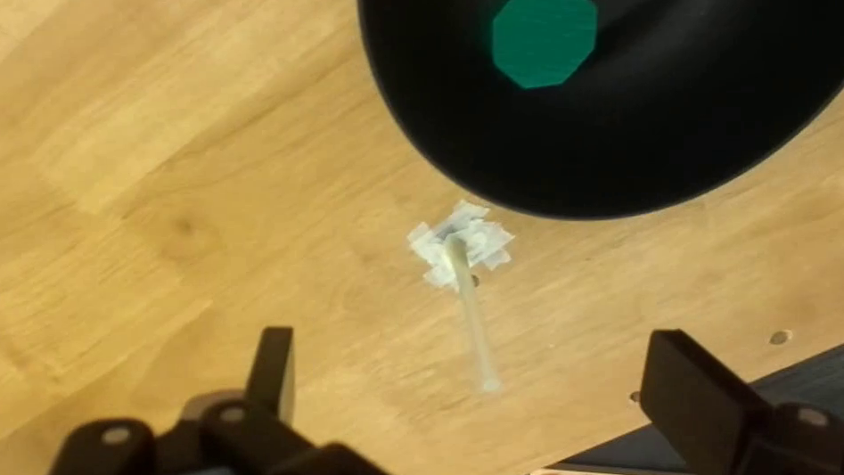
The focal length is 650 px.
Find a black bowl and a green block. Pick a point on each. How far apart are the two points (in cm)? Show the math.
Black bowl: at (739, 28), depth ≈ 25.4 cm
Green block: at (544, 22), depth ≈ 23.7 cm
Difference across the image ≈ 8.1 cm
Depth difference = 25.4 − 23.7 = 1.7 cm
Distance = √(difference across the image² + depth difference²) = √(8.1² + 1.7²) = 8.3 cm
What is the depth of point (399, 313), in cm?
36.0
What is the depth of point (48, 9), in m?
0.28
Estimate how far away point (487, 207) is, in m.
0.32
